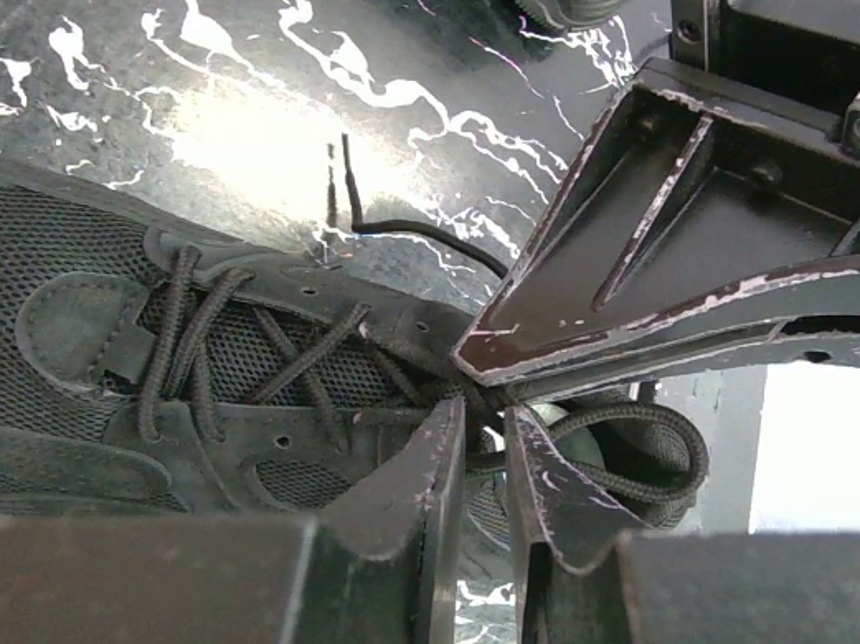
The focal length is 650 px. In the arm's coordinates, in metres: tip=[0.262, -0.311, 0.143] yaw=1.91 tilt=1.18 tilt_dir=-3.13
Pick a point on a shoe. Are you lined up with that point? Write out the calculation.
Shoe: at (160, 364)
Going straight down, the gripper lands at: (281, 433)
Error right in the picture ≈ -0.061 m
Error up in the picture ≈ 0.012 m
Picture right, in the arm's axes = (cos(yaw), sin(yaw)) = (cos(1.91), sin(1.91)) = (-0.333, 0.943)
Picture up, in the arm's axes = (-sin(yaw), cos(yaw)) = (-0.943, -0.333)
Move = error right × picture right + error up × picture up = -0.061 × (-0.333, 0.943) + 0.012 × (-0.943, -0.333) = (0.009, -0.062) m
Goal = tip + move = (0.262, -0.311) + (0.009, -0.062) = (0.271, -0.373) m
Distance to move = √(0.009² + (-0.062)²) = 0.063 m
Lined up (within 0.02 m)? 0.063 ≥ 0.02, so no
